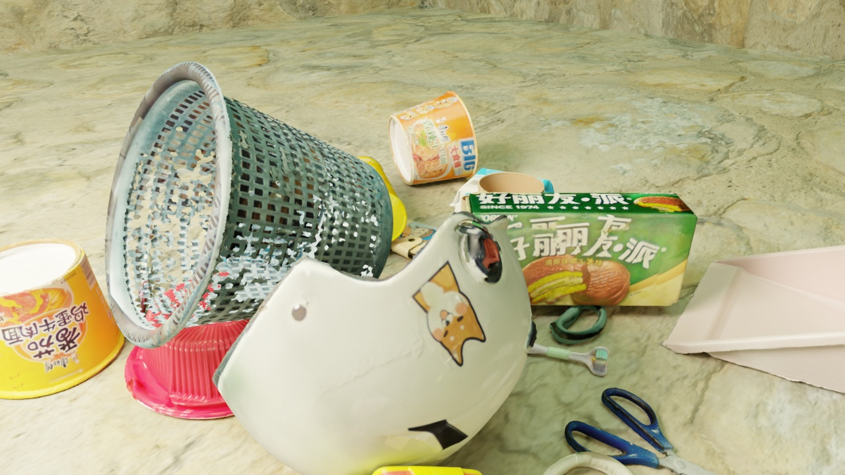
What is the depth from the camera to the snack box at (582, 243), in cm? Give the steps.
Opposite edges: (473, 214), (696, 215)
True size parallel to the image plane ~ 24.7 cm
Apparent size = sqrt((696 - 473)**2 + (215 - 214)**2) = 223 px
Focal length ~ 610 px
Depth = focal length * true size / apparent size = 610 * 24.7 / 223 = 67.6 cm
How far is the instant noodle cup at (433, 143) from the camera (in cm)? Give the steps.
Opposite edges: (447, 92), (467, 177)
True size parallel to the image plane ~ 14.7 cm
Apparent size = sqrt((467 - 447)**2 + (177 - 92)**2) = 87 px
Depth = focal length * true size / apparent size = 610 * 14.7 / 87 = 103.1 cm
